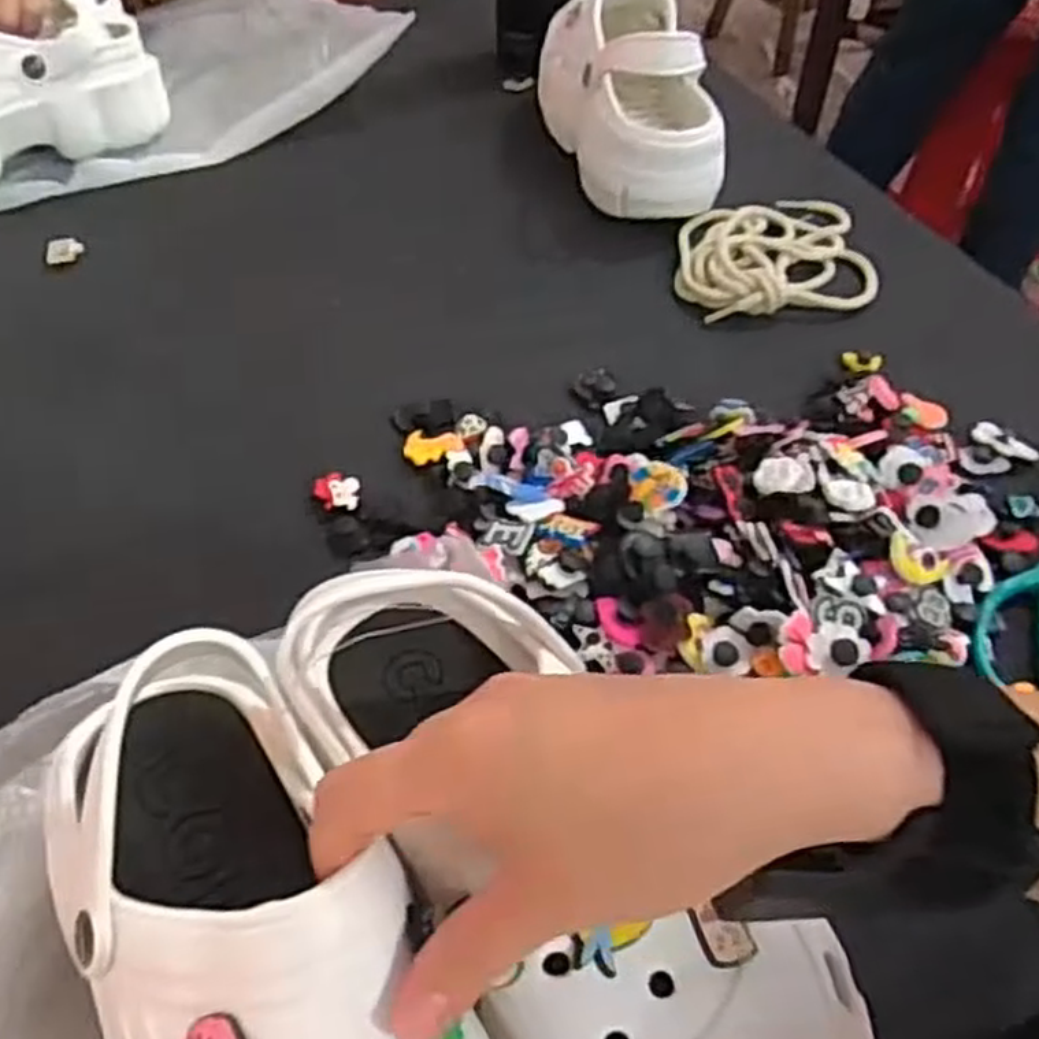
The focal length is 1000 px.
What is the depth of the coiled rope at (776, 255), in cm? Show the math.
Opposite edges: (673, 287), (878, 272)
Actual size ≈ 13.5 cm
Size in the image = √((878 − 673)² + (287 − 272)²) = 206 px
Distance = focal length × actual size / size in the image = 1000 × 13.5 / 206 = 65.5 cm
